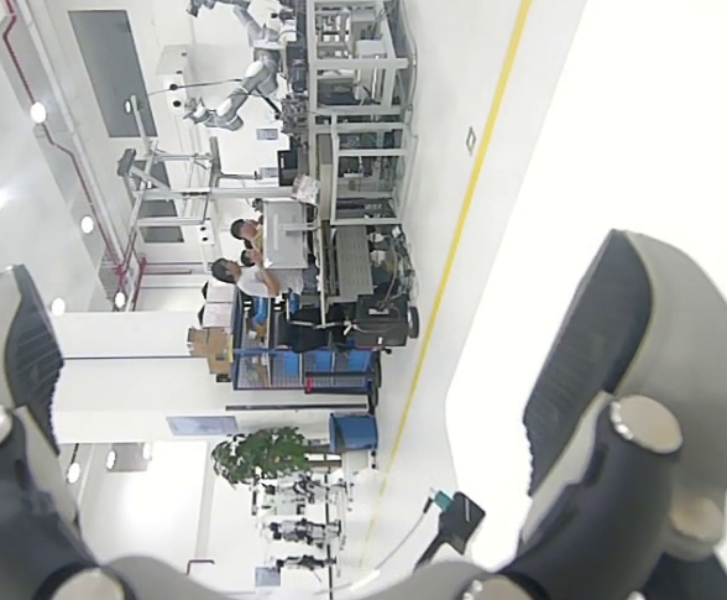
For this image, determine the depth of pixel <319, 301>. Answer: Roughly 4.67 metres from the viewpoint.
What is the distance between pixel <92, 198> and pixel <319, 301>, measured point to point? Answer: Just about 3.93 metres.
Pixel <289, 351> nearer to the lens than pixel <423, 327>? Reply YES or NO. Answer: NO
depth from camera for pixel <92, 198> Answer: Depth: 6.64 metres.
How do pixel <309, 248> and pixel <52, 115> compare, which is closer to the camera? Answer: Pixel <309, 248>, it seems.
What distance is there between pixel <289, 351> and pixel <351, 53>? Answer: Roughly 2.74 metres in a straight line.
